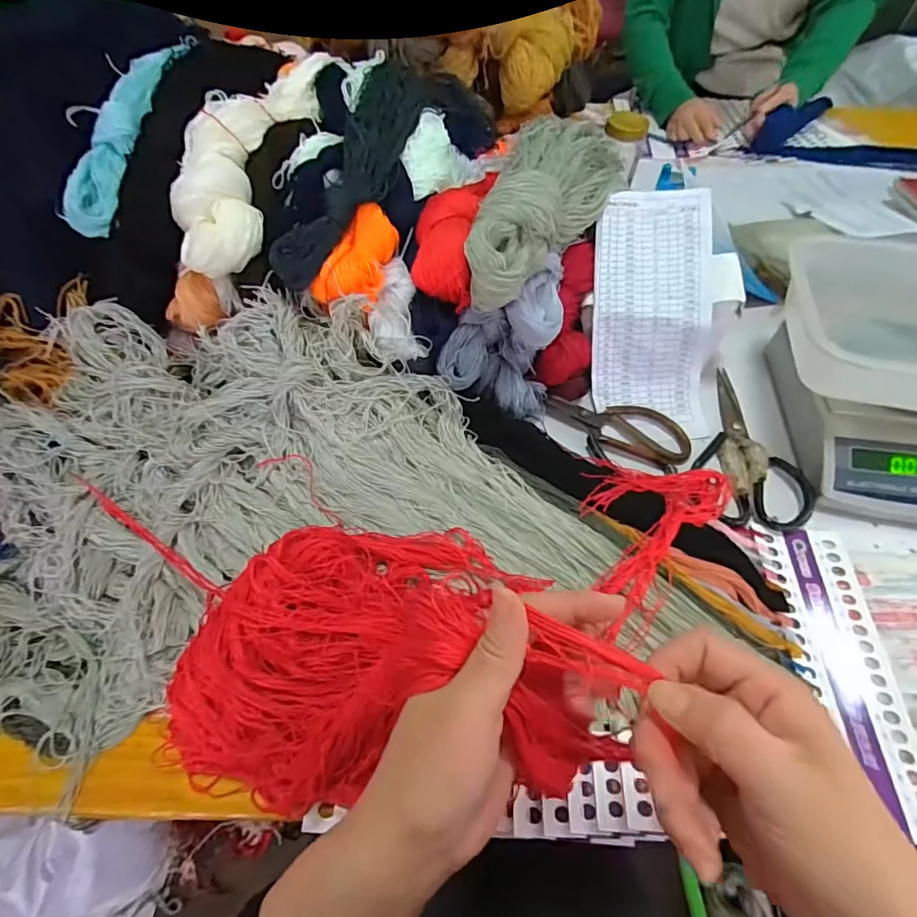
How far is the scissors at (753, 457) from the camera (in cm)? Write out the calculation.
Edge pixels: (716, 374), (815, 506)
Actual size parallel to the image plane ≈ 17.6 cm
Apparent size = √((815 − 716)² + (506 − 374)²) = 165 px
Focal length ≈ 510 px
Distance from the camera = focal length × actual size ÷ apparent size = 510 × 17.6 ÷ 165 = 54.4 cm
